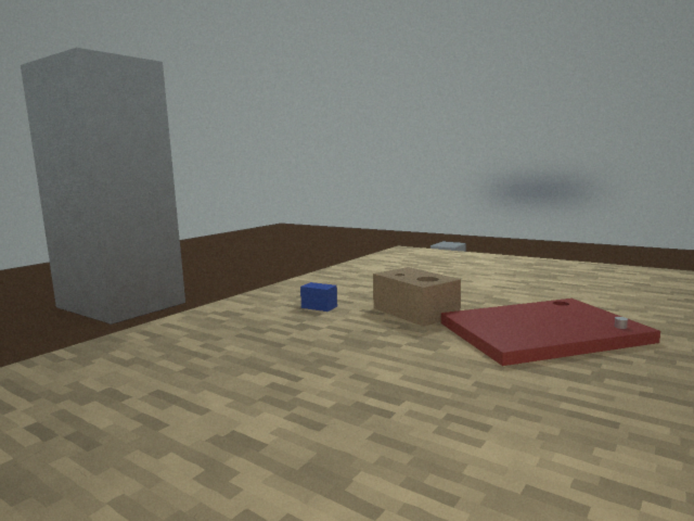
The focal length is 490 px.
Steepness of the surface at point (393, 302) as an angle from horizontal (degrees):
90 deg
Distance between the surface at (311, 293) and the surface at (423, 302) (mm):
180 millimeters
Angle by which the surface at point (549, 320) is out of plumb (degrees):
90 deg
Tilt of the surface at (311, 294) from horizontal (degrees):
90 deg
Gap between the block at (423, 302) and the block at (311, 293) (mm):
56 millimeters
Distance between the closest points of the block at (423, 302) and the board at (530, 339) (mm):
5 millimeters
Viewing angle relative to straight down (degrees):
79 deg
